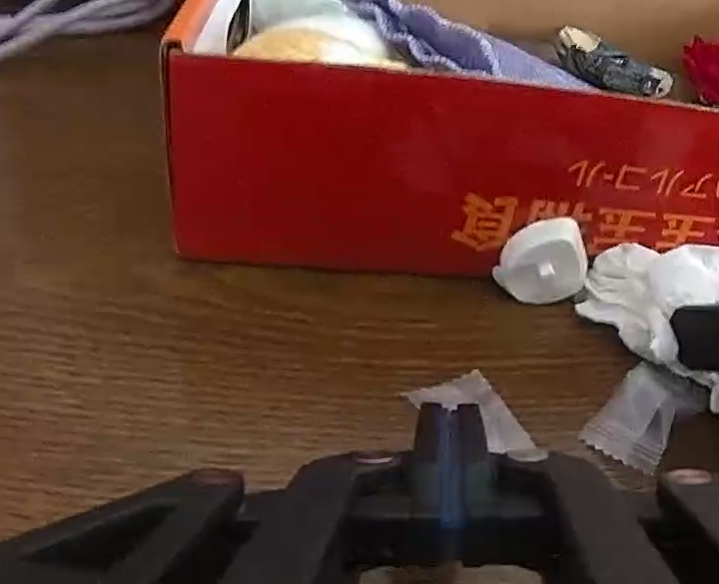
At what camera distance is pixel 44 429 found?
0.175 metres

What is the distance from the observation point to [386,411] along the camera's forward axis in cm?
19.2

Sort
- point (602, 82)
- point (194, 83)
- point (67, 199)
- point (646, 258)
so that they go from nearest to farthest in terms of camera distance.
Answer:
point (194, 83) < point (646, 258) < point (67, 199) < point (602, 82)

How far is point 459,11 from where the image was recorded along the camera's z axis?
0.389 m

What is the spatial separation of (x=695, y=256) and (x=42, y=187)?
0.226 m

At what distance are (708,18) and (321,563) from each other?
42.5 centimetres

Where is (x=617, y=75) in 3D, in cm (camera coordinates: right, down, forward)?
(13.1, -11.1, 35.5)

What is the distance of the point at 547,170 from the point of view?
0.684 feet

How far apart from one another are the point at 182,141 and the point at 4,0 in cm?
31.1

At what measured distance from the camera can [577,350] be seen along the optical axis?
214mm

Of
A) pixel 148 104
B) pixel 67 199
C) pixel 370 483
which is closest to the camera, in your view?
pixel 370 483

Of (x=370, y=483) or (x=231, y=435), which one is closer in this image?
(x=370, y=483)

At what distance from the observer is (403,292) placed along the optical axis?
0.229 m

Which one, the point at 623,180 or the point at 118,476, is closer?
the point at 118,476

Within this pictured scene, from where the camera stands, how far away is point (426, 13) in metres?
0.279

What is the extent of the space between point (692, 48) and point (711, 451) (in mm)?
286

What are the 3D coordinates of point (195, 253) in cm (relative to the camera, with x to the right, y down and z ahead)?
(-5.1, -1.2, 23.0)

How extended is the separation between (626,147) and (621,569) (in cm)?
15.8

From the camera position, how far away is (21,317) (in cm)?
20.5

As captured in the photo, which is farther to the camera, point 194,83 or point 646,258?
point 646,258

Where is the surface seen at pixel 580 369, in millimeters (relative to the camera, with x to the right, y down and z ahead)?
(63, 23, 208)

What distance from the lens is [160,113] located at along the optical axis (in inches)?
12.09

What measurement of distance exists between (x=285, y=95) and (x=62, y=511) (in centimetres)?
12.0
